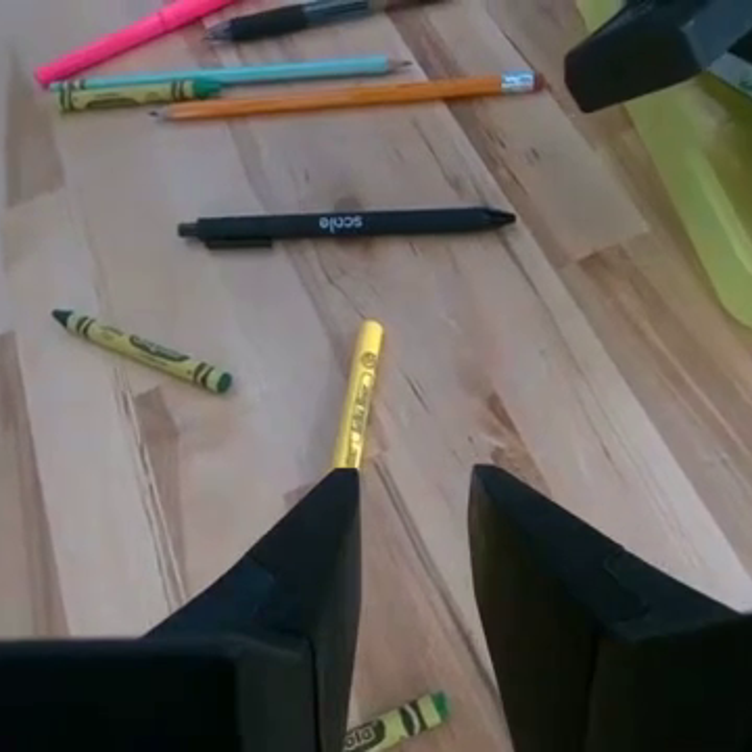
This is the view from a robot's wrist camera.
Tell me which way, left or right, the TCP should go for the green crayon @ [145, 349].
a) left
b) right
a
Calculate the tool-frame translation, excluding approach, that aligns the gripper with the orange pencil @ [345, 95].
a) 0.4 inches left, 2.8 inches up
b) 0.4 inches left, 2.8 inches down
a
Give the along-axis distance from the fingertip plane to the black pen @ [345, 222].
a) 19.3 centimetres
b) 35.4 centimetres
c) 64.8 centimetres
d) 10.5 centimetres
a
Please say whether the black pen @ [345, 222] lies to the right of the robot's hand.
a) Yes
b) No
b
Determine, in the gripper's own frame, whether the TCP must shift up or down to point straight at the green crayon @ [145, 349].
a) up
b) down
b
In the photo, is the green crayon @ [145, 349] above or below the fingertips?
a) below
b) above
b
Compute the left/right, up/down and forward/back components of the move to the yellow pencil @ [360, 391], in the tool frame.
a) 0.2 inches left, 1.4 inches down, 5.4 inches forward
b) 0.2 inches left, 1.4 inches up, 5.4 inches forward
a
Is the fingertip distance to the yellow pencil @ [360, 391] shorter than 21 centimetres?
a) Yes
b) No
a
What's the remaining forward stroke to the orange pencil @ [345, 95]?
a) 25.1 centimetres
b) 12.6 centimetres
a
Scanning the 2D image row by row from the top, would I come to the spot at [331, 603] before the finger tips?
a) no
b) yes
a
